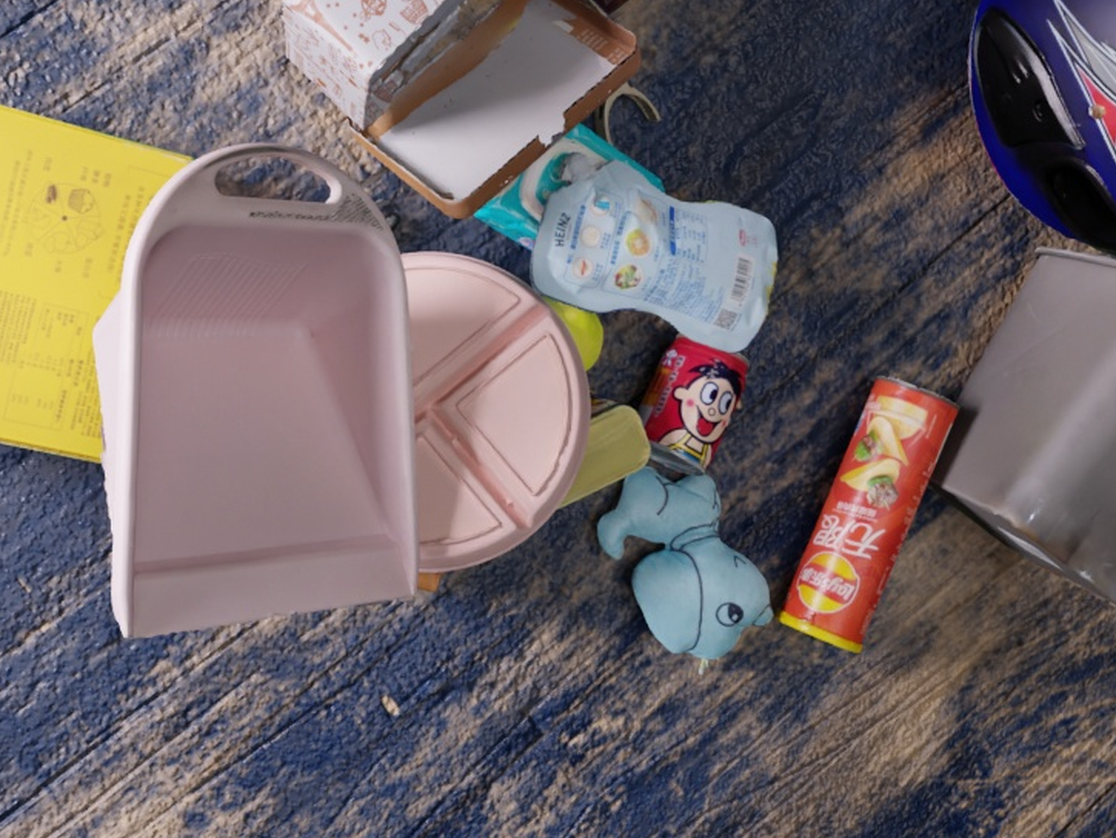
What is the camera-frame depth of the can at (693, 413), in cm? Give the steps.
Opposite edges: (719, 350), (660, 470)
Actual size across the line of sight ≈ 10.2 cm
Size in the image = √((719 − 660)² + (470 − 350)²) = 134 px
Focal length ≈ 1410 px
Depth = focal length × actual size ÷ size in the image = 1410 × 10.2 ÷ 134 = 107.3 cm
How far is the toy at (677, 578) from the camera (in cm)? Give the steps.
Opposite edges: (629, 475), (731, 650)
Actual size across the line of sight ≈ 15.9 cm
Size in the image = √((731 − 629)² + (650 − 475)²) = 203 px
Depth = focal length × actual size ÷ size in the image = 1410 × 15.9 ÷ 203 = 110.4 cm
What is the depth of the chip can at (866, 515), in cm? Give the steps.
Opposite edges: (918, 387), (815, 639)
Actual size across the line of sight ≈ 21.8 cm
Size in the image = √((918 − 815)² + (639 − 387)²) = 272 px
Depth = focal length × actual size ÷ size in the image = 1410 × 21.8 ÷ 272 = 113.0 cm
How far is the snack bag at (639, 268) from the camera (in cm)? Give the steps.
Opposite edges: (543, 215), (772, 292)
Actual size across the line of sight ≈ 17.3 cm
Size in the image = √((772 − 543)² + (292 − 215)²) = 242 px
Depth = focal length × actual size ÷ size in the image = 1410 × 17.3 ÷ 242 = 100.8 cm
